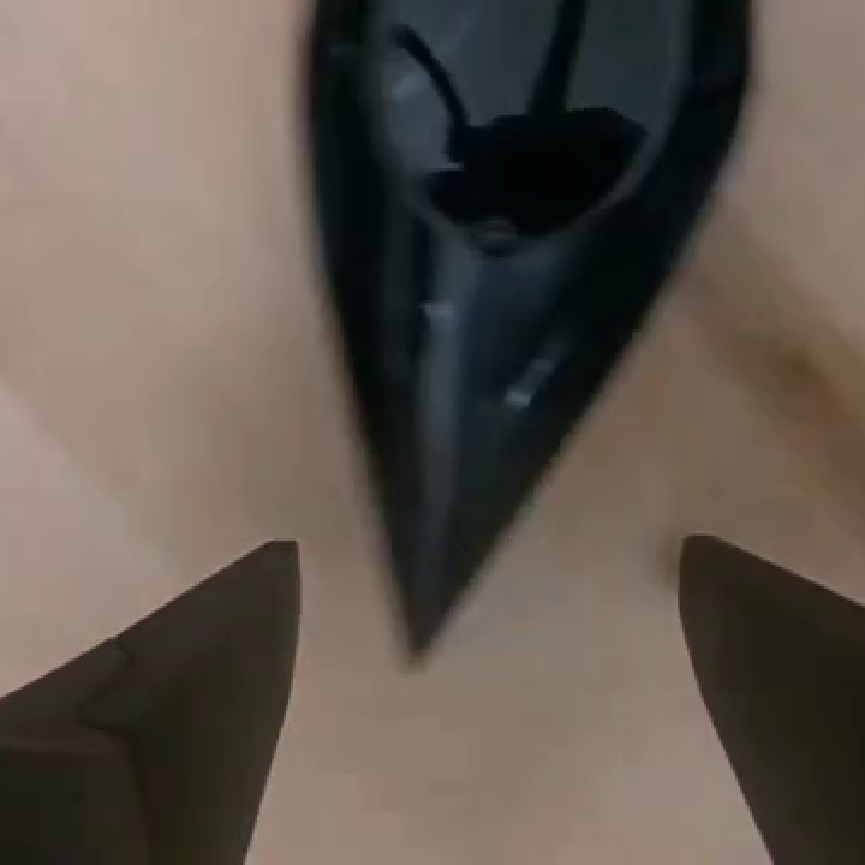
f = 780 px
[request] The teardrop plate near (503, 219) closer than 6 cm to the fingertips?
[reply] yes
